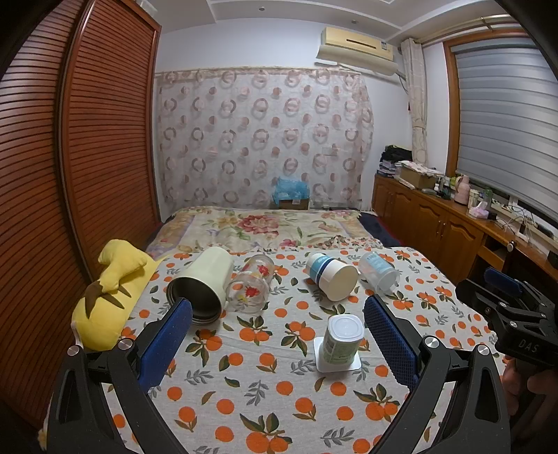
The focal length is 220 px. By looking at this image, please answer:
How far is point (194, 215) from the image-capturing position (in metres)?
1.37

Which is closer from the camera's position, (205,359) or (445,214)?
(205,359)

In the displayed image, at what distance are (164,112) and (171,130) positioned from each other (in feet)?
0.76

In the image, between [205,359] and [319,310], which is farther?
[319,310]

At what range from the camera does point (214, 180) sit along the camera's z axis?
214.2 centimetres

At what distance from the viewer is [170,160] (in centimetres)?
198.6

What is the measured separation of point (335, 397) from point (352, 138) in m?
2.31

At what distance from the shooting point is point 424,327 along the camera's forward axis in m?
0.29

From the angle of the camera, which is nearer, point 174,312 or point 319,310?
point 174,312

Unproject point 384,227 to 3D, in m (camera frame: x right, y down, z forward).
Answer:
(0.745, -0.071, 1.389)

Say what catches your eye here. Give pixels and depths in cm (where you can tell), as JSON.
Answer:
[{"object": "brown slatted wardrobe", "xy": [87, 157]}, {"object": "clear plastic cup", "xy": [378, 270]}, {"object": "yellow plush toy", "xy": [107, 297], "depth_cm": 41.5}, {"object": "floral blanket", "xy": [264, 225], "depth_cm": 135.8}, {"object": "cream steel-lined tumbler", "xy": [202, 281], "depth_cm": 27.3}, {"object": "flowered glass", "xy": [251, 283]}]

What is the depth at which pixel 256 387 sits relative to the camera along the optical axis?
0.22 metres

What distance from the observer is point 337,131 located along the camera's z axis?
199.5 cm

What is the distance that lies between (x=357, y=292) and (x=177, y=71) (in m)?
2.50

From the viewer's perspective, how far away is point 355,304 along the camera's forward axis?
1.171 feet

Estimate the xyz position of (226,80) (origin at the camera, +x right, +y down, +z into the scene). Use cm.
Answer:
(-53.1, -158.1, 169.7)

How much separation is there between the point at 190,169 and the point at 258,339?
7.120 feet

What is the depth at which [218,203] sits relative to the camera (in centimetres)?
225.2
